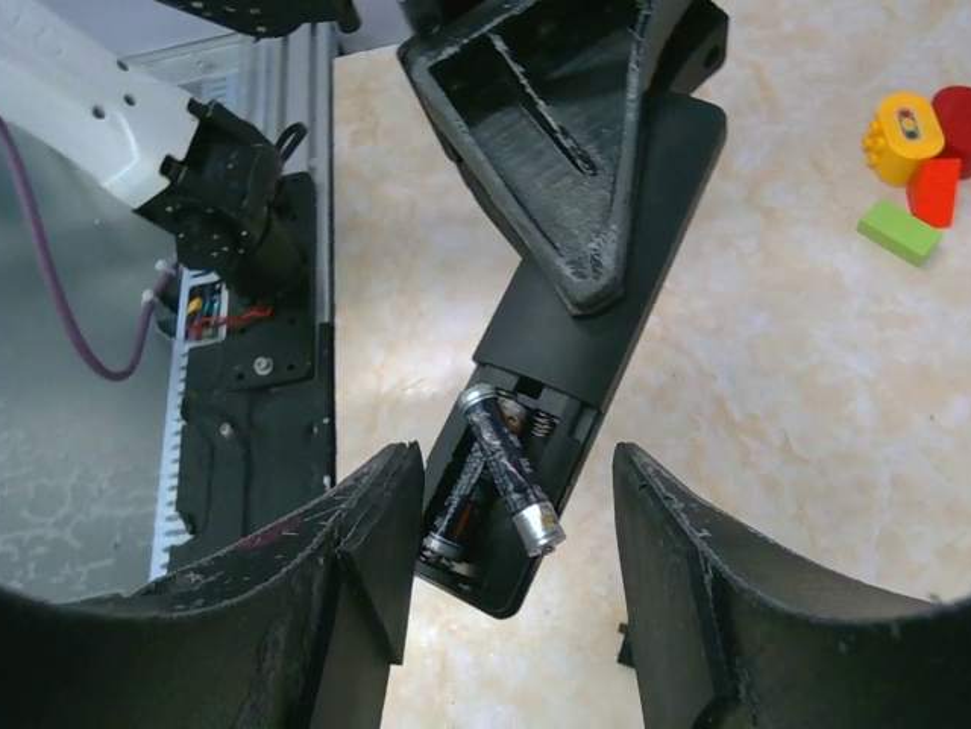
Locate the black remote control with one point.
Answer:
(565, 351)
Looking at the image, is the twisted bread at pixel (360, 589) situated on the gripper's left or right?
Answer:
I don't see a twisted bread.
